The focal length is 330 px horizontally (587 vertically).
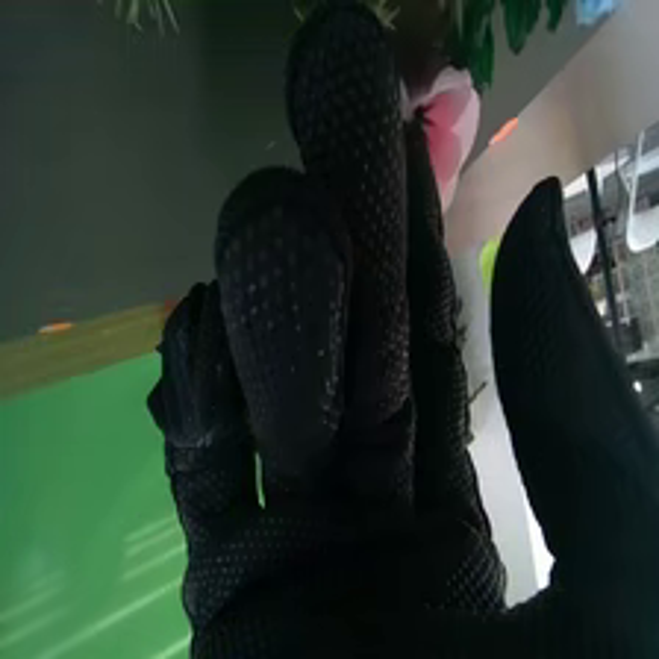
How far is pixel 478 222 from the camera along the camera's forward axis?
0.427m

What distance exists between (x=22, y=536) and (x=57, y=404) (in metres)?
0.220

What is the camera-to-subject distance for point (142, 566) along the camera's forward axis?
106.3 centimetres

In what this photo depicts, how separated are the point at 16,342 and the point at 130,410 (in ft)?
3.114

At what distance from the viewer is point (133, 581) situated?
1051mm

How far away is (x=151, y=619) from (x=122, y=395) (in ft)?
1.372

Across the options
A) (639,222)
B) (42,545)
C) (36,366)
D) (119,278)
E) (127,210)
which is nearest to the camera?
(127,210)

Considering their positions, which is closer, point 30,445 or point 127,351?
point 127,351

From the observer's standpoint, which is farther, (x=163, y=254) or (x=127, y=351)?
(x=127, y=351)

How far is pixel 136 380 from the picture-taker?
108.0 centimetres

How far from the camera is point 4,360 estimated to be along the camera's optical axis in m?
0.248

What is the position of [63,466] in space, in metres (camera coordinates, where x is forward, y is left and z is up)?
(0.996, 0.815, -0.236)

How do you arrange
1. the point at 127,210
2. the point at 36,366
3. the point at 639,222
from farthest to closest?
the point at 639,222, the point at 36,366, the point at 127,210

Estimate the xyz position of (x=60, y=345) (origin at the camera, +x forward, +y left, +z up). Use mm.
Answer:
(262, 217, -8)

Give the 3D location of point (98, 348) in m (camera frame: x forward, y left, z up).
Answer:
(0.296, 0.211, -0.011)

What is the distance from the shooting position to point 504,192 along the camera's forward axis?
1.231 feet

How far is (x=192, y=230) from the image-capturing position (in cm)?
21.7

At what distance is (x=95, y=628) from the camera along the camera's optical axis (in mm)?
1004

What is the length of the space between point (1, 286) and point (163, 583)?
1.086 meters

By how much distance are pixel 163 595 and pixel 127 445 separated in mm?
300

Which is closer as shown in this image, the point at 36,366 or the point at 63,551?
the point at 36,366

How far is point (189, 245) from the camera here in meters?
0.229

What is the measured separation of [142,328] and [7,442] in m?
1.033
